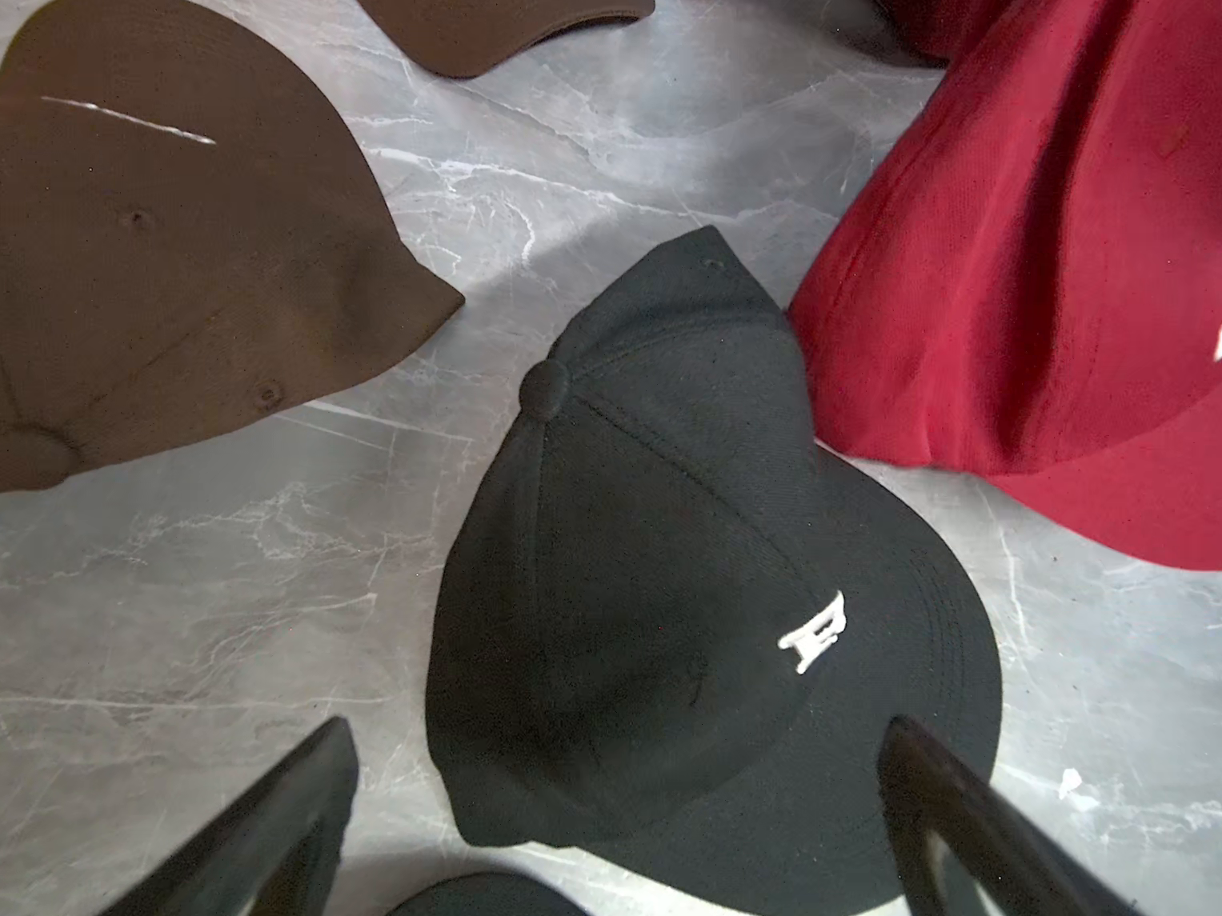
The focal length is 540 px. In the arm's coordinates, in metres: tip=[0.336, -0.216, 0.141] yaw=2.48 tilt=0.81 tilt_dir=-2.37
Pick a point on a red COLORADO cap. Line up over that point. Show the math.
Red COLORADO cap: at (1059, 333)
Spot straight below the gripper: (601, 715)
Offset right in the picture ≈ 0.133 m
Offset up in the picture ≈ 0.096 m
Picture right, in the arm's axes = (cos(yaw), sin(yaw)) = (cos(2.48), sin(2.48)) = (-0.789, 0.614)
Picture up, in the arm's axes = (-sin(yaw), cos(yaw)) = (-0.614, -0.789)
Move = offset right × picture right + offset up × picture up = 0.133 × (-0.789, 0.614) + 0.096 × (-0.614, -0.789) = (-0.164, 0.006) m
Target = tip + move = (0.336, -0.216) + (-0.164, 0.006) = (0.172, -0.210) m
Length of the move = √((-0.164)² + 0.006²) = 0.164 m
Already lined up (within 0.02 m)? 0.164 ≥ 0.02, so no
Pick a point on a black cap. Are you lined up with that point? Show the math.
Black cap: at (701, 606)
Spot straight below the gripper: (601, 715)
Offset right in the picture ≈ 0.024 m
Offset up in the picture ≈ 0.024 m
Picture right, in the arm's axes = (cos(yaw), sin(yaw)) = (cos(2.48), sin(2.48)) = (-0.789, 0.614)
Picture up, in the arm's axes = (-sin(yaw), cos(yaw)) = (-0.614, -0.789)
Move = offset right × picture right + offset up × picture up = 0.024 × (-0.789, 0.614) + 0.024 × (-0.614, -0.789) = (-0.034, -0.004) m
Target = tip + move = (0.336, -0.216) + (-0.034, -0.004) = (0.302, -0.220) m
Length of the move = √((-0.034)² + (-0.004)²) = 0.034 m
Lined up (within 0.02 m)? 0.034 ≥ 0.02, so no
